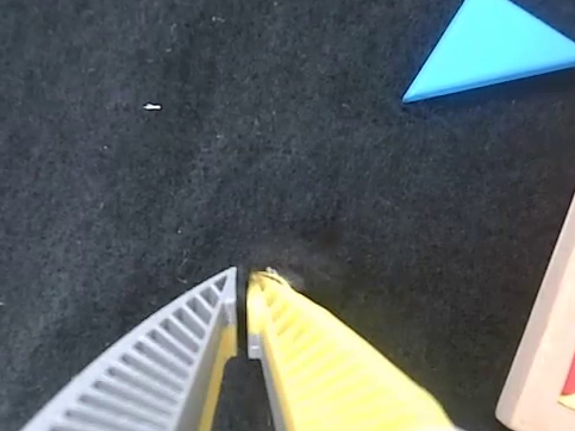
> Estimate depth: the blue triangle at <492, 43>.
Around 5.4 in.
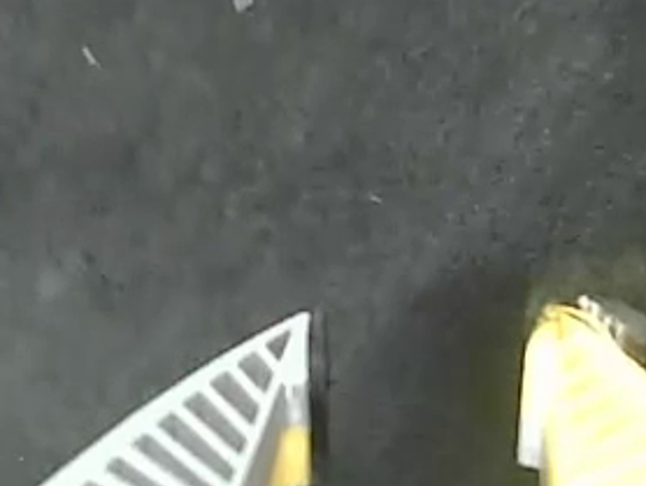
> Estimate depth: the surface at <3, 273>.
Around 6.2 in.
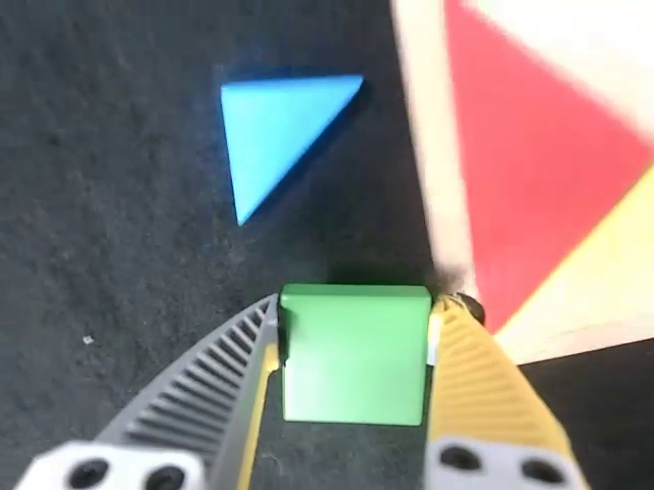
> Estimate depth: the surface at <444, 62>.
Around 4.4 in.
